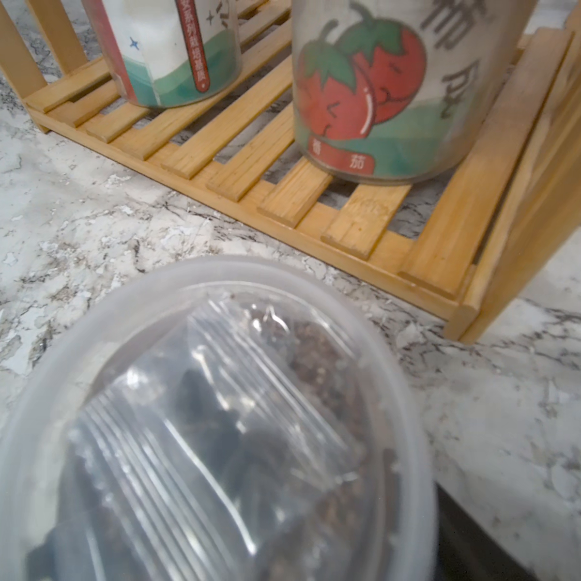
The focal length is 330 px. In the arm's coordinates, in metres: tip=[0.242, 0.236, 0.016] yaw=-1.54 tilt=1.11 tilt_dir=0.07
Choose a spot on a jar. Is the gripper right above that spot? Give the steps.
Jar: at (171, 45)
Spot straight below the gripper: (260, 480)
Error right in the image: about -0.042 m
Error up in the image: about 0.176 m
Image right, in the arm's axes = (cos(yaw), sin(yaw)) = (cos(-1.54), sin(-1.54)) = (0.031, -1.000)
Image up, in the arm's axes = (-sin(yaw), cos(yaw)) = (1.000, 0.031)
Move = error right * image right + error up * image up = -0.042 * (0.031, -1.000) + 0.176 * (1.000, 0.031) = (0.175, 0.047) m
New position = tip + move = (0.242, 0.236) + (0.175, 0.047) = (0.417, 0.283) m
Distance to move = sqrt(0.175^2 + 0.047^2) = 0.181 m
Lined up (within 0.02 m)? 0.181 >= 0.02, so no
